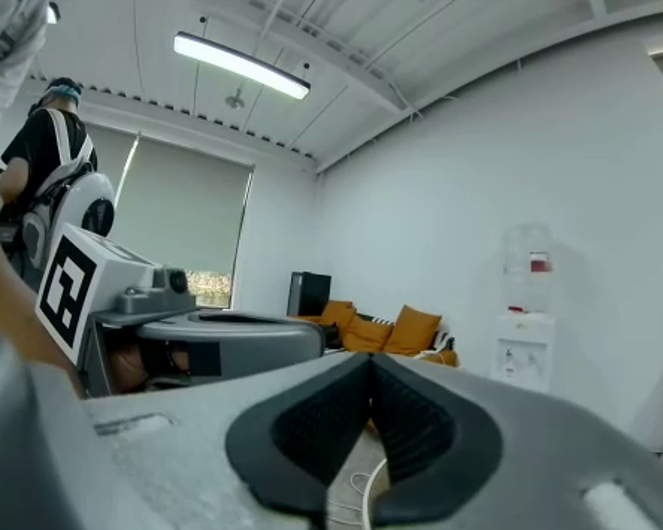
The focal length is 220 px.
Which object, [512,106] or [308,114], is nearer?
[512,106]

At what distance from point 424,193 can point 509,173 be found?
766mm

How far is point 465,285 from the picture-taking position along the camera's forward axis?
143.3 cm

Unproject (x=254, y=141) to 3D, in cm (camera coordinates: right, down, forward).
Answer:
(-117.0, -175.0, 295.8)

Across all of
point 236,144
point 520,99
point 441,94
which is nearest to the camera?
point 520,99

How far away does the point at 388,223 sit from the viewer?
218.9 centimetres

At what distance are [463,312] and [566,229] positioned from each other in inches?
34.73

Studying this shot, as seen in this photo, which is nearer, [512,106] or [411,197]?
[512,106]

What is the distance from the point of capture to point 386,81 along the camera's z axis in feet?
5.708

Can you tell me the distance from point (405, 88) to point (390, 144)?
642 mm

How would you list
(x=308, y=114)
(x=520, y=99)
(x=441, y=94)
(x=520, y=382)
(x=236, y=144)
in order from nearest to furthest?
(x=520, y=382), (x=520, y=99), (x=441, y=94), (x=308, y=114), (x=236, y=144)

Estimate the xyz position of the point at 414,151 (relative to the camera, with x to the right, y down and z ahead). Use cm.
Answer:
(80.7, -114.0, 196.7)

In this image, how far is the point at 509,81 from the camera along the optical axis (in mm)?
1088

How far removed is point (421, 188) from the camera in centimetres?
185.5

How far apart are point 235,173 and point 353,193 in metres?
1.783

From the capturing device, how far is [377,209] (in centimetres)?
236.4

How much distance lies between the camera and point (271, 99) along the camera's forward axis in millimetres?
2186

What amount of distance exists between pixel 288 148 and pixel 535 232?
3.357m

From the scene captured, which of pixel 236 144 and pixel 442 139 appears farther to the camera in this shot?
pixel 236 144

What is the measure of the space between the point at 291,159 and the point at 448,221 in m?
2.649

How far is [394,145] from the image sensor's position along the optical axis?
2232mm

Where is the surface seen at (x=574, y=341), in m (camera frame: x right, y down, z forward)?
(1.280, 0.471, 0.776)

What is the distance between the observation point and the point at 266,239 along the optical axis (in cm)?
328.7
